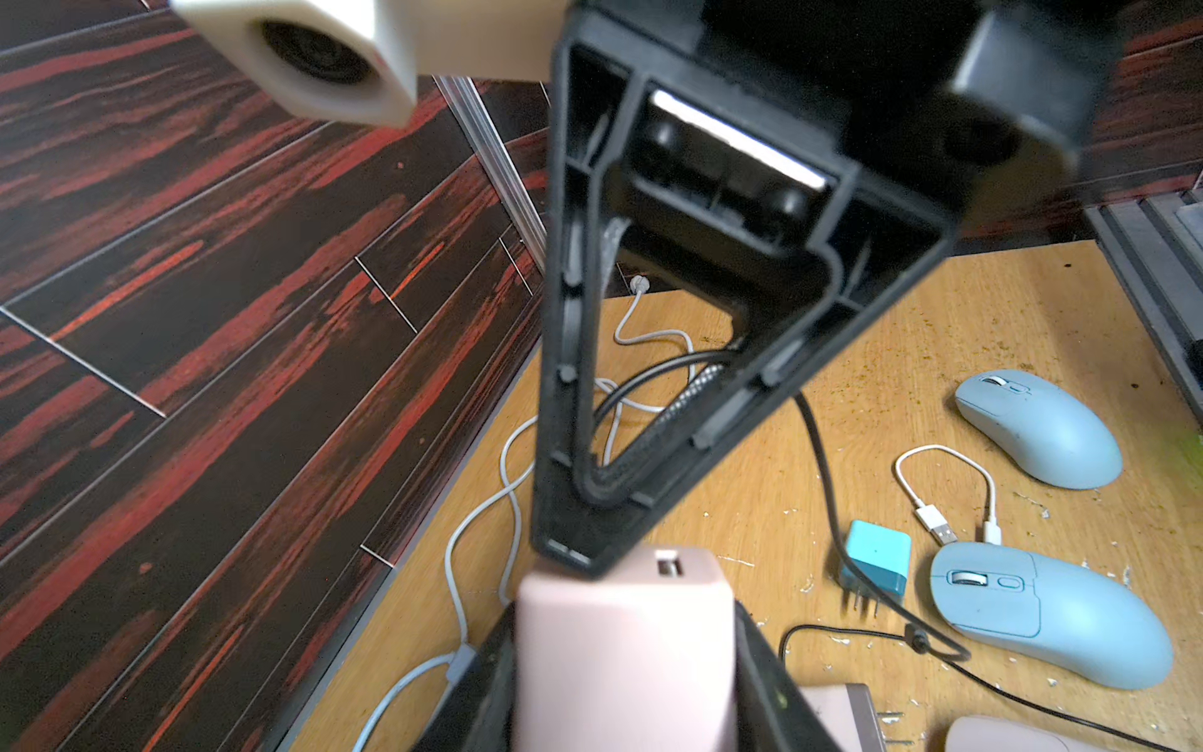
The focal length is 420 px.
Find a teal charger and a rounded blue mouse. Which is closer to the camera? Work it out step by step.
Teal charger: at (879, 546), depth ≈ 30.8 cm
Rounded blue mouse: at (1037, 606), depth ≈ 25.1 cm
Depths: 25.1 < 30.8
Closer to the camera: rounded blue mouse
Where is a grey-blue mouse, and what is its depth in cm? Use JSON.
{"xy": [1046, 429], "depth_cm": 31.3}
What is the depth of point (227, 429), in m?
0.384
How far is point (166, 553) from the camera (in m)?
0.350
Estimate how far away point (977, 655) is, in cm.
27.1
